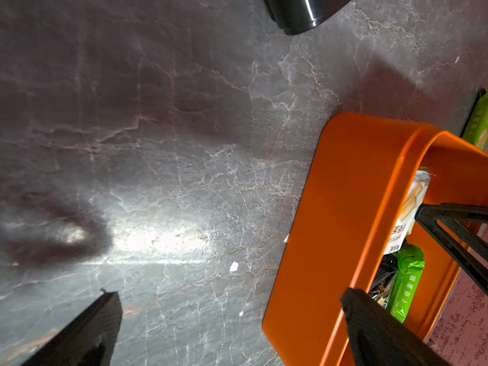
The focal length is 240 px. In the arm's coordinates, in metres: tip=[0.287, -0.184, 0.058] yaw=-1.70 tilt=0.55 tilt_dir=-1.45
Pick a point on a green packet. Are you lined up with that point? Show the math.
Green packet: pixel (410, 254)
Spot straight below the gripper: (190, 238)
Gap right in the picture: about 0.219 m
Gap up in the picture: about -0.076 m
Picture right, in the arm's axes = (cos(yaw), sin(yaw)) = (cos(-1.70), sin(-1.70)) = (-0.129, -0.992)
Picture up, in the arm's axes = (-sin(yaw), cos(yaw)) = (0.992, -0.129)
Move = gap right * picture right + gap up * picture up = 0.219 * (-0.129, -0.992) + (-0.076) * (0.992, -0.129) = (-0.104, -0.207) m
New position = tip + move = (0.287, -0.184) + (-0.104, -0.207) = (0.183, -0.391) m
Distance to move = sqrt((-0.104)^2 + (-0.207)^2) = 0.232 m
Lined up (within 0.02 m)? 0.232 >= 0.02, so no
